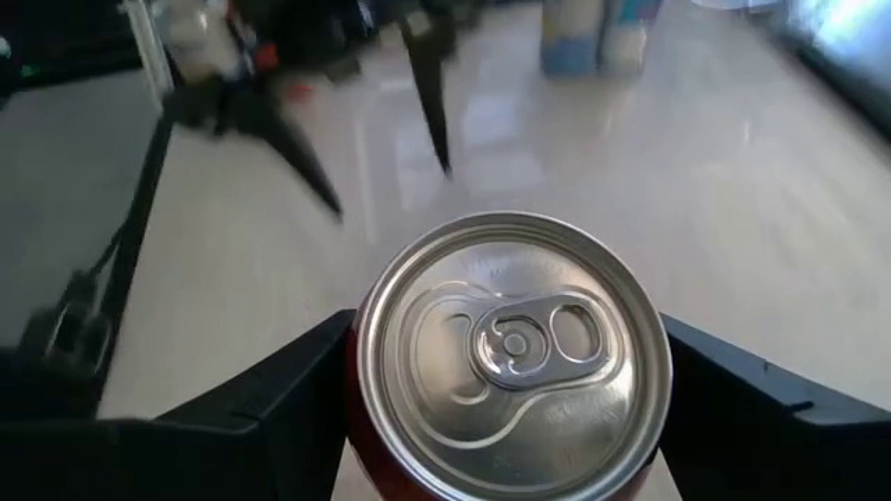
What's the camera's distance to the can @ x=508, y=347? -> Approximately 87 millimetres.
